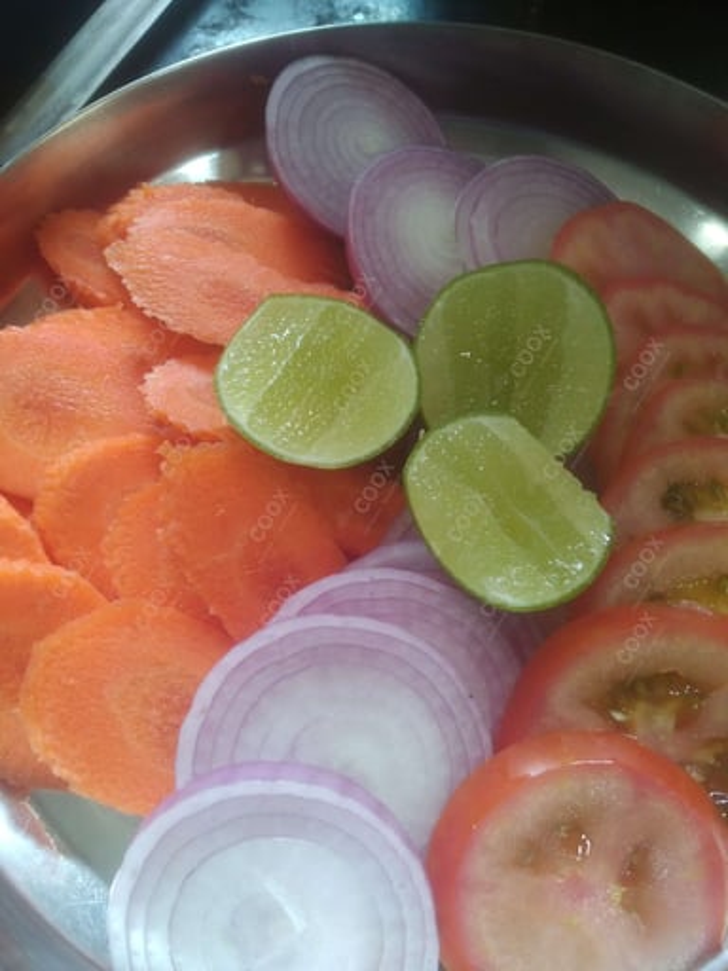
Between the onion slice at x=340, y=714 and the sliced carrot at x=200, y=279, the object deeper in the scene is the sliced carrot.
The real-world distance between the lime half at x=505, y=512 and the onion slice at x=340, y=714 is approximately 5.3 centimeters.
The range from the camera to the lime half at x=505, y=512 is 34.4 centimeters.
